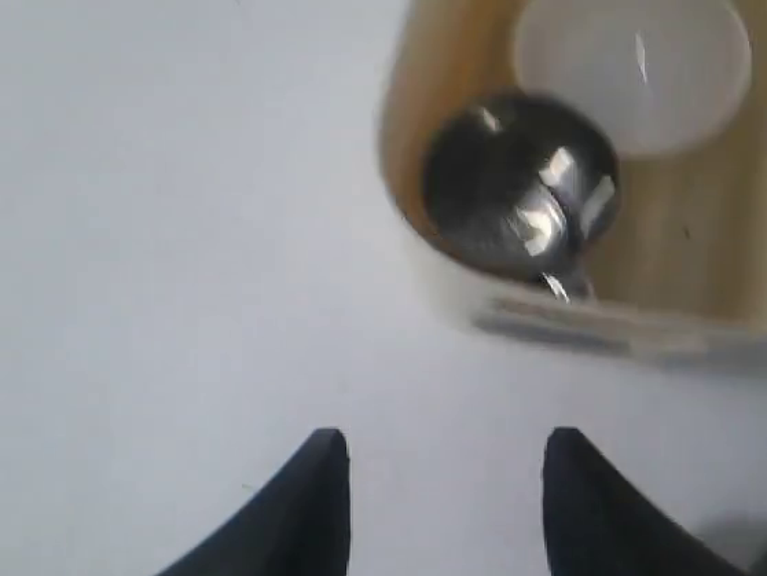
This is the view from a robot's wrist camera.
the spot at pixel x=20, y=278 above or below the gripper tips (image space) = above
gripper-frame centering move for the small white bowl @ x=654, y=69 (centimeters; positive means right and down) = 11.6, -5.8
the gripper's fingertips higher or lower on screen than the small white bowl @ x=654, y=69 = lower
